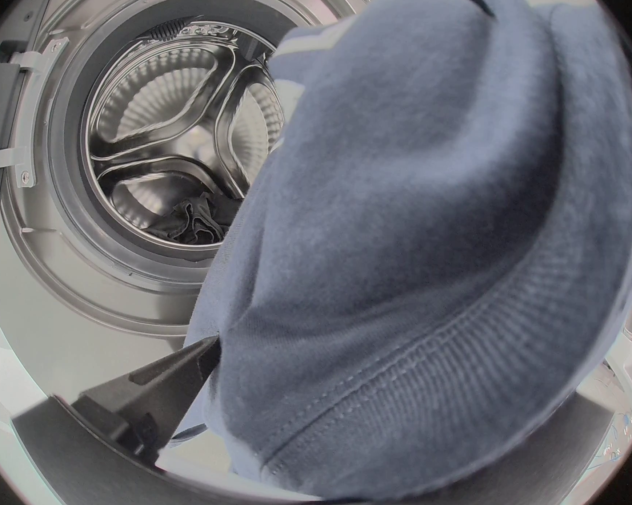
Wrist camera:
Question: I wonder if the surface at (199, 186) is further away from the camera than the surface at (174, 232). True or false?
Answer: true

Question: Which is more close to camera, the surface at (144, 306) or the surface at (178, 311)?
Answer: The surface at (144, 306), it seems.

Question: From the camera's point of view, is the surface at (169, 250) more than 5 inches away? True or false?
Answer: true

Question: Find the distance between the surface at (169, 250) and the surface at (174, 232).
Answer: Roughly 1.9 inches in a straight line.

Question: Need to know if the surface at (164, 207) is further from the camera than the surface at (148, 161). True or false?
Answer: true

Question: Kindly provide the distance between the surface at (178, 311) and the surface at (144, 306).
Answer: It comes to 1.5 inches.

